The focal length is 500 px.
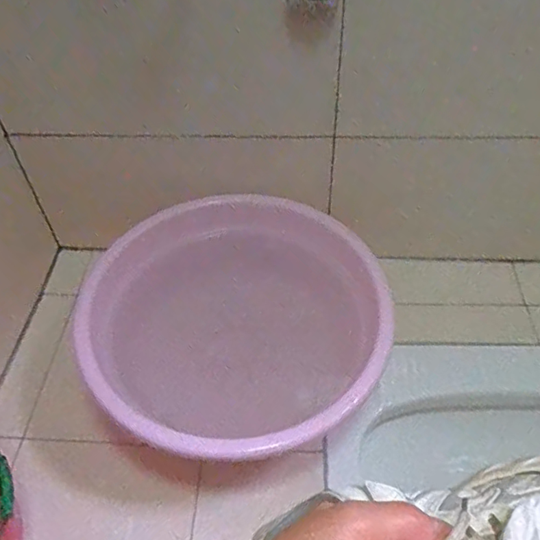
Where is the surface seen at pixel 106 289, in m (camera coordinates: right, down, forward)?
(-0.260, 0.031, 0.795)

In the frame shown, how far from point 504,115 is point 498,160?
0.261 feet

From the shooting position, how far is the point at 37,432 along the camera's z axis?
0.818 m

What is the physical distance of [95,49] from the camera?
0.634 meters

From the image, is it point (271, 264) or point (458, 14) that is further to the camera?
point (271, 264)

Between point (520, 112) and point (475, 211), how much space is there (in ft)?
0.624

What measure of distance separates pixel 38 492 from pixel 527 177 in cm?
96.5

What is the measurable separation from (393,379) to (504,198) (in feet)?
1.291

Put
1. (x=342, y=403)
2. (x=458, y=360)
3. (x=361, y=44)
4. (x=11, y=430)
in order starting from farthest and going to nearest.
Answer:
1. (x=458, y=360)
2. (x=11, y=430)
3. (x=361, y=44)
4. (x=342, y=403)

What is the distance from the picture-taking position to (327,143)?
0.854m

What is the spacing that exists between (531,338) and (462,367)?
13.9 centimetres

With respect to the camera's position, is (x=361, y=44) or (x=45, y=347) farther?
(x=45, y=347)

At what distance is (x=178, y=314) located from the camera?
85.9 centimetres

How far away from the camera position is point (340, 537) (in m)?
0.217

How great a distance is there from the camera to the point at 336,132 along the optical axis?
0.840 meters

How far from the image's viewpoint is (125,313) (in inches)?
31.64

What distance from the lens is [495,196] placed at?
928 millimetres

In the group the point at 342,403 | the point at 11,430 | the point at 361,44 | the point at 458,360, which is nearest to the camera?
the point at 342,403

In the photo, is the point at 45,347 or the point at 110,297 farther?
the point at 45,347

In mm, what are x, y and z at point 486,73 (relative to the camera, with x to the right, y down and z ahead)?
(352, -319, 812)

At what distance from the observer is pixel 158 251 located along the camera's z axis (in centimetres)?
87.8

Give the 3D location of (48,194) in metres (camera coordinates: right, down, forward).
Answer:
(-0.364, -0.125, 0.824)

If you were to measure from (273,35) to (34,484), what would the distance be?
2.533 ft
